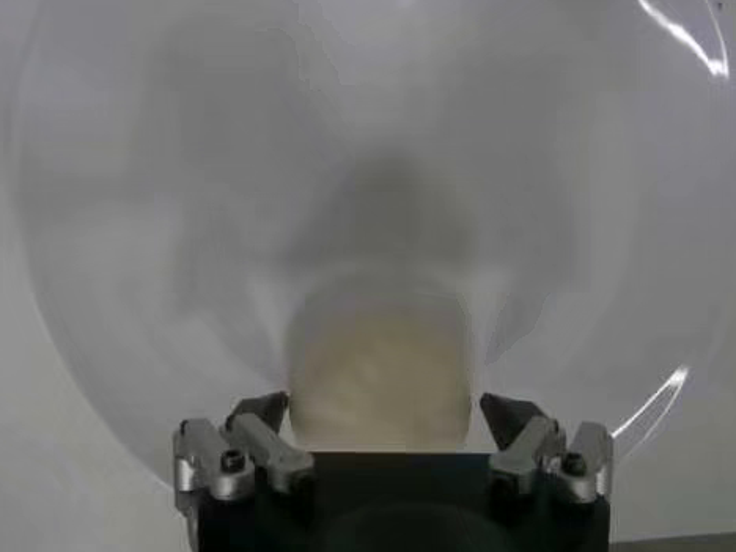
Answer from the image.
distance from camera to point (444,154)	24 cm
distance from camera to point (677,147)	25 cm
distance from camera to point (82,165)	21 cm
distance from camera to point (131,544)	25 cm
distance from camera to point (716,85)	24 cm
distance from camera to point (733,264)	26 cm
